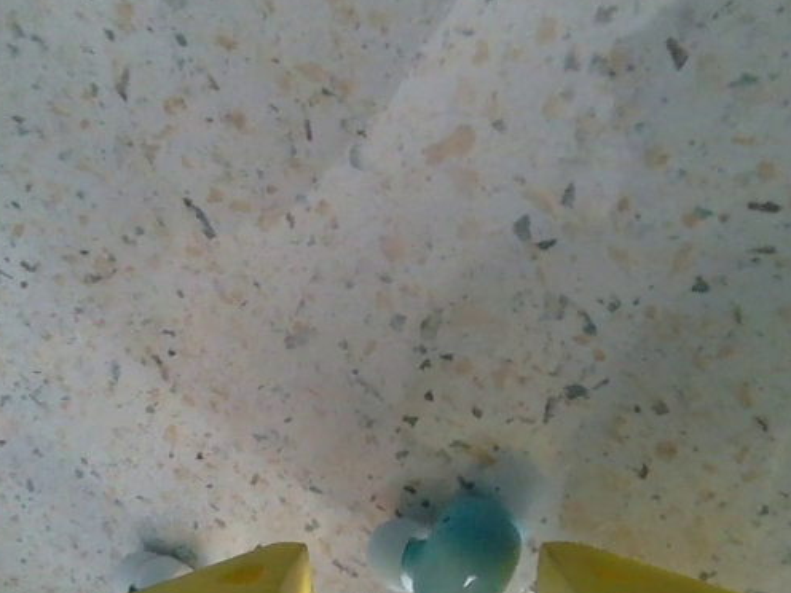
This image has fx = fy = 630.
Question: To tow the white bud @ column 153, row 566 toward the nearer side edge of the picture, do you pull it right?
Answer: no

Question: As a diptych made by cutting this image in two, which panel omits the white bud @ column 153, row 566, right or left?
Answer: right

